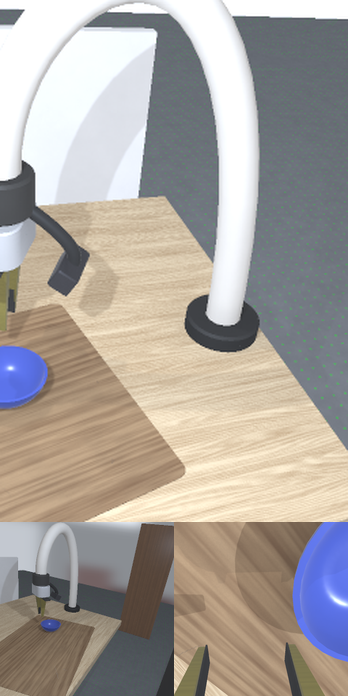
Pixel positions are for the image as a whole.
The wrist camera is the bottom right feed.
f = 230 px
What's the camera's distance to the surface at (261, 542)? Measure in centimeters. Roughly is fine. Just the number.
11
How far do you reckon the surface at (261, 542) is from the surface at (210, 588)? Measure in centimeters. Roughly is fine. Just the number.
4
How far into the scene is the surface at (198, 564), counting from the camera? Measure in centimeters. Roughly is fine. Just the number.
12
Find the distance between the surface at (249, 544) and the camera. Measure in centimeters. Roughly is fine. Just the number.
11
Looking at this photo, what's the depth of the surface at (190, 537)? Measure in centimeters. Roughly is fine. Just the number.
11
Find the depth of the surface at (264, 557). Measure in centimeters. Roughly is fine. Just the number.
12
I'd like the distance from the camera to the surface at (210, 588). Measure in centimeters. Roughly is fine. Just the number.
12
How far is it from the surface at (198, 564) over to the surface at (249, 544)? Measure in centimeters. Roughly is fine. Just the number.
3
